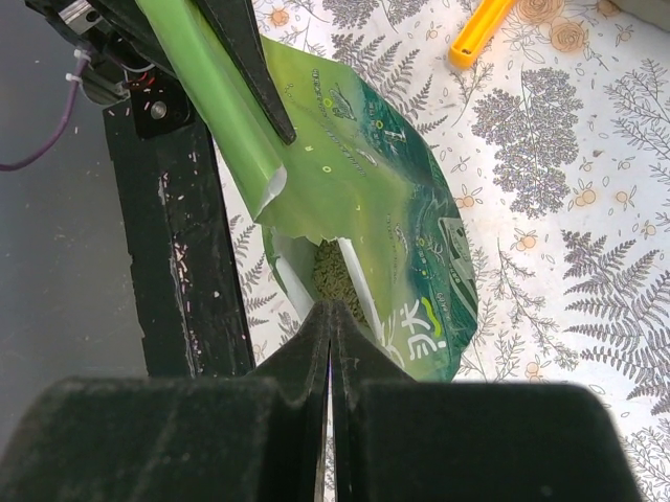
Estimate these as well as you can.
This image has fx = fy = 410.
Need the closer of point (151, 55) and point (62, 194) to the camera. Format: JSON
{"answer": "point (151, 55)"}
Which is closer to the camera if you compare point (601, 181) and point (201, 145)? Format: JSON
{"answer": "point (601, 181)"}
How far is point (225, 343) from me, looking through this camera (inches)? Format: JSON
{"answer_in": 16.3}
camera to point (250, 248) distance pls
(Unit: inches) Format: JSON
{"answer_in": 16.2}
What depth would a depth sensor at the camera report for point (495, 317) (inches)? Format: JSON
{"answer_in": 13.8}
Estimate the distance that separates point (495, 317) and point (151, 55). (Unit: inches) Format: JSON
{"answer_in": 12.2}
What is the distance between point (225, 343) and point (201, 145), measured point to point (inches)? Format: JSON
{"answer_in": 8.3}
